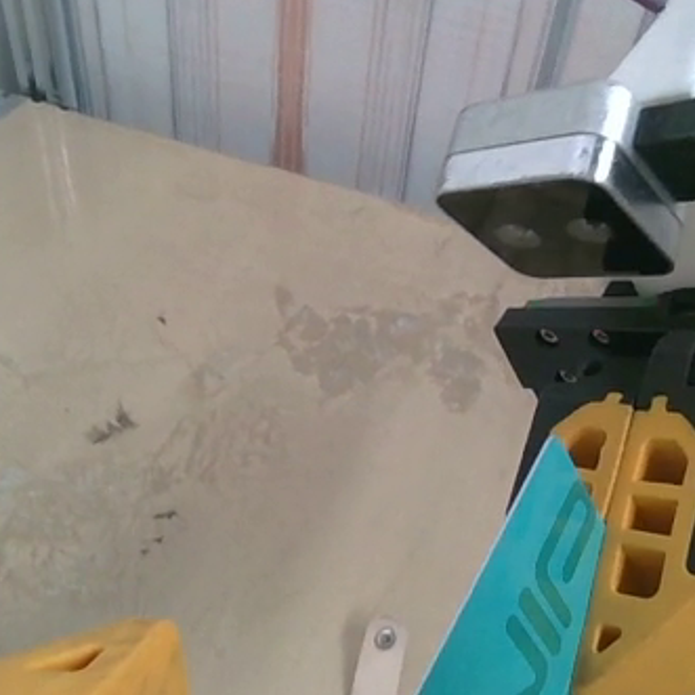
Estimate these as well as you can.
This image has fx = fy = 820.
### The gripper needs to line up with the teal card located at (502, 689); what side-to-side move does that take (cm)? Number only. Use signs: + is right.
1.2

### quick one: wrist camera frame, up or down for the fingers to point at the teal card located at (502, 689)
down

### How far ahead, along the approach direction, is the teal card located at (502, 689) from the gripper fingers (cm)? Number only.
3.4

